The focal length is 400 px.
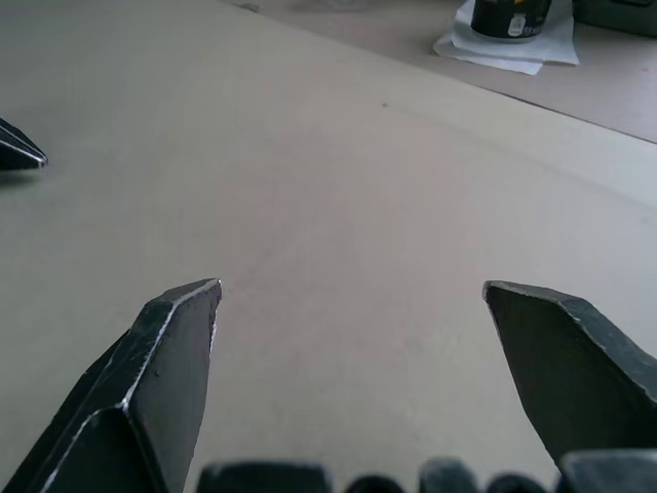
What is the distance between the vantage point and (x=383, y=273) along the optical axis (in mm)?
158

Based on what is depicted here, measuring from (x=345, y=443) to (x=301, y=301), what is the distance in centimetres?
5.3

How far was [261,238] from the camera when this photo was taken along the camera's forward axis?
0.173 m

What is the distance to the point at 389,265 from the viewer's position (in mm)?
161

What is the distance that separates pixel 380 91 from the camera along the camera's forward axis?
264 mm

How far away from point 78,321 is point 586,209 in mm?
217

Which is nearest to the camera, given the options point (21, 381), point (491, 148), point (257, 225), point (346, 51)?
point (21, 381)

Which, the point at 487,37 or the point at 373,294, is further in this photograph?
the point at 487,37

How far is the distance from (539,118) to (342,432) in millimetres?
216

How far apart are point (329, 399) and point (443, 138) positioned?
160 millimetres

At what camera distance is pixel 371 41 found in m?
0.329

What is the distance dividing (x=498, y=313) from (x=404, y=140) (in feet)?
0.478

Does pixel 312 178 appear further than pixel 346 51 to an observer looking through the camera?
No

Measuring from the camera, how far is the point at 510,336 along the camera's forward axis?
3.61 inches

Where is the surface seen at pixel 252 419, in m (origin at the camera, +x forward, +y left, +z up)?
(0.118, 0.023, -0.052)

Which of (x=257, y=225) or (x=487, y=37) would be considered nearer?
(x=257, y=225)

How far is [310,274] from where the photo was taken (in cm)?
15.9

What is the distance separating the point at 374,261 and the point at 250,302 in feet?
0.168

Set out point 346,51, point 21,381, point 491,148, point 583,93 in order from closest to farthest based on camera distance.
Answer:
point 21,381, point 491,148, point 583,93, point 346,51

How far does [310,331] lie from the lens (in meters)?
0.141

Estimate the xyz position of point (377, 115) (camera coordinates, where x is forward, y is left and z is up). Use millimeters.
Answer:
(243, -29, 78)

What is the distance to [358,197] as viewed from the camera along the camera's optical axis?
0.190m

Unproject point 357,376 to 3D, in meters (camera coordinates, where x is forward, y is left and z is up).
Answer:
(0.129, -0.009, -0.043)
